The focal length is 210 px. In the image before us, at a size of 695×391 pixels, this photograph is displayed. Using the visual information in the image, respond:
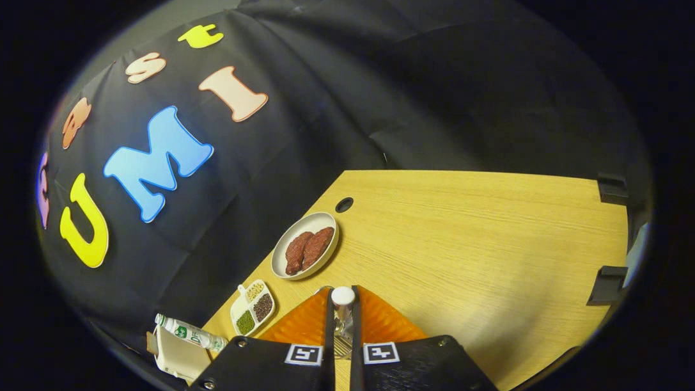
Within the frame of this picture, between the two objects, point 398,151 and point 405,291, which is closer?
point 405,291

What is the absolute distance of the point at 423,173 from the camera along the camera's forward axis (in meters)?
0.467

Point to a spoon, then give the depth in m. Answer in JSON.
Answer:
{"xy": [342, 297], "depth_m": 0.114}

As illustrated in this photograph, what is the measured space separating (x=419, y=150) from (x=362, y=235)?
1.636 feet

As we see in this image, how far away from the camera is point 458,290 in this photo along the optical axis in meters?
0.212

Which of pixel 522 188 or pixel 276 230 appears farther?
pixel 276 230

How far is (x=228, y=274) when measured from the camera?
1.904 feet

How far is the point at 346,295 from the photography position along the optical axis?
11.6 cm

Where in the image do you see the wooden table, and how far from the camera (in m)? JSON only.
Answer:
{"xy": [476, 256], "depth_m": 0.235}

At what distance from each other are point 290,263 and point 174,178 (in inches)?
19.90

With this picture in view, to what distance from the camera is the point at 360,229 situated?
42.8cm

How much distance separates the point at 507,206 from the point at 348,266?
0.299 m

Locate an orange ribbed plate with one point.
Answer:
(389, 323)

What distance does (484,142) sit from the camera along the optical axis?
0.535 meters

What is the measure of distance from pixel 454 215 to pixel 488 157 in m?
0.410

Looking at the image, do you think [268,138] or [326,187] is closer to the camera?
[268,138]

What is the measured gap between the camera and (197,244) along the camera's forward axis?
53.3 centimetres

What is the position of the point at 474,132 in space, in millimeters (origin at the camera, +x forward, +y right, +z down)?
(542, 396, -231)

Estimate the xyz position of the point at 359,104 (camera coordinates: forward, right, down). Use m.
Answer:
(0.764, 0.048, -0.416)

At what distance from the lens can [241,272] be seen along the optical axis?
60.9 centimetres

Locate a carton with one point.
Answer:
(178,355)
